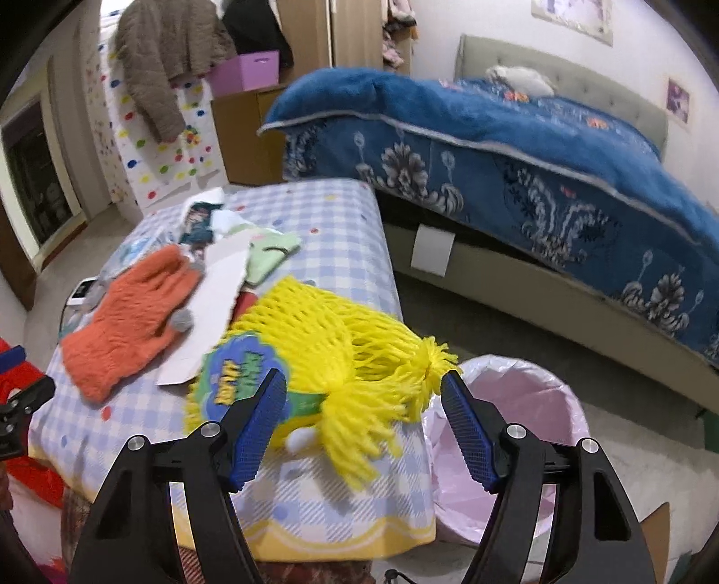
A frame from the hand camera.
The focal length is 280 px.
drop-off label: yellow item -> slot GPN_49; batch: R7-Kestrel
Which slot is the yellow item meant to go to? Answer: Slot GPN_49
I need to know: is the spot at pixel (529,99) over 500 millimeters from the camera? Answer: yes
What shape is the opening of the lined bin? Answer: Round
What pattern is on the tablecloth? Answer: The tablecloth has a blue and white checked pattern.
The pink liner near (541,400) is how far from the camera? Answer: 351 millimeters
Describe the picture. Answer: A gripper is held over a cluttered table with a checked cloth, a bright yellow stringy item and an orange fuzzy item, with a lined bin beside it and a bed with blue bedding behind.
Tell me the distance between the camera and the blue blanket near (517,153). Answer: 331 millimeters
